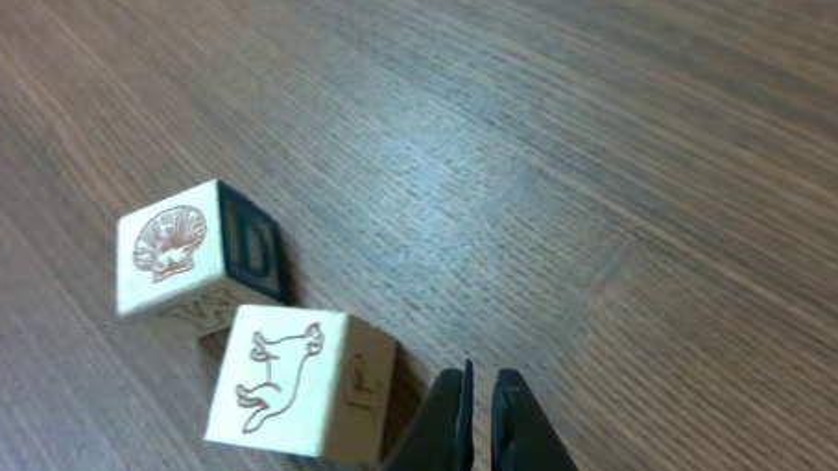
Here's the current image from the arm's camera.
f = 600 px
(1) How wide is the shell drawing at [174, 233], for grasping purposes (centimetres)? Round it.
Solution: About 2 cm
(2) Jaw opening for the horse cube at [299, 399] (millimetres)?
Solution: About 39 mm
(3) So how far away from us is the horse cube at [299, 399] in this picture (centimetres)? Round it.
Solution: About 13 cm
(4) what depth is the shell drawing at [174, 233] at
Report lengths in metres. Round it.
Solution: About 0.15 m
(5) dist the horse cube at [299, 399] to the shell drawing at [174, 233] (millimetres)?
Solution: About 59 mm
